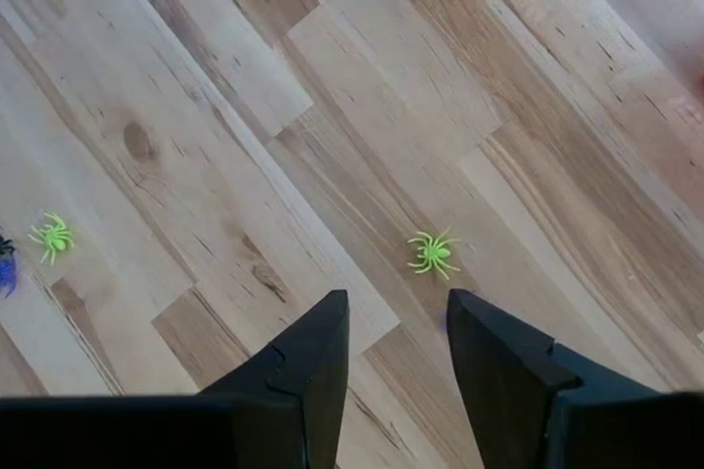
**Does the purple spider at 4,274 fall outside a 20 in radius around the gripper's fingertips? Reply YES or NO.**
NO

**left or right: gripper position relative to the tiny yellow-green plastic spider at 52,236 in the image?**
Right

